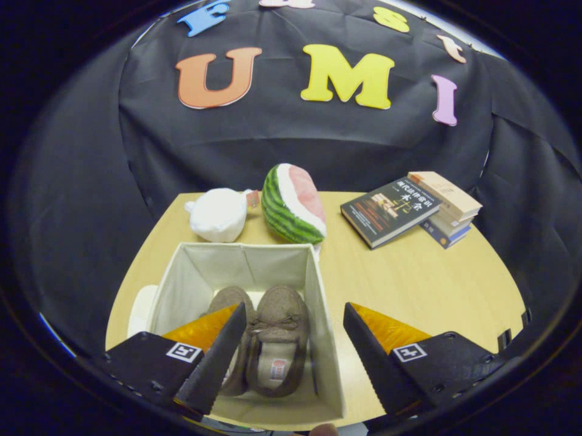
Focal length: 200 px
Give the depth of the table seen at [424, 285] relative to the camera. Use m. From where the picture was taken, the table seen at [424, 285] is about 0.352 m away.
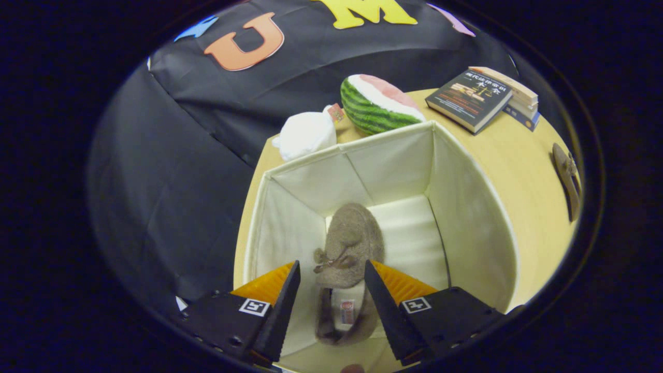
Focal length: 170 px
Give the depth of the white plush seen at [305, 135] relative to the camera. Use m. From where the picture was taken, the white plush seen at [305, 135] is about 0.328 m away.
